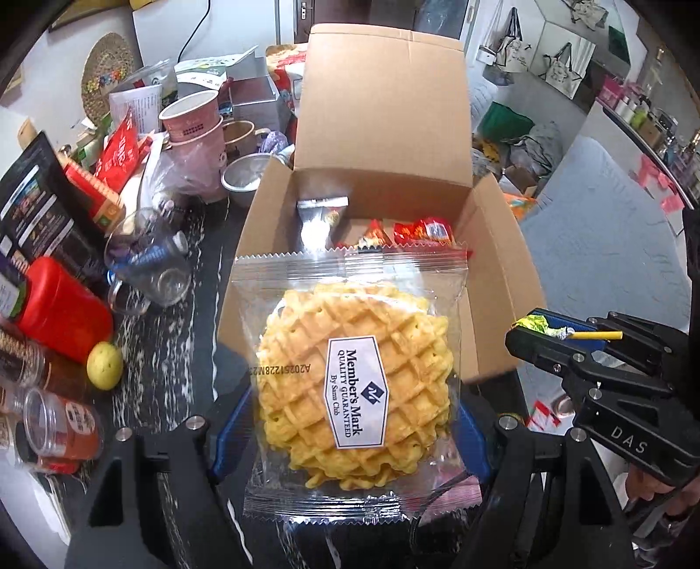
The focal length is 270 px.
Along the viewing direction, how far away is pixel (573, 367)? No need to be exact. ~93 mm.
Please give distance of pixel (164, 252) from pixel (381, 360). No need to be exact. ~352 mm.
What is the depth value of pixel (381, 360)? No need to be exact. ~95 mm.
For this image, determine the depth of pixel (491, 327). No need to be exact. ~269 mm.
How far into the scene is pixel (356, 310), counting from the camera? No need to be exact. ~99 mm.
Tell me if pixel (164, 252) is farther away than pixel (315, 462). Yes.
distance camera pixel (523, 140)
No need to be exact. ~1326 mm.
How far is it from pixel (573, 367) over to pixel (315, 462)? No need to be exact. ~125 mm.
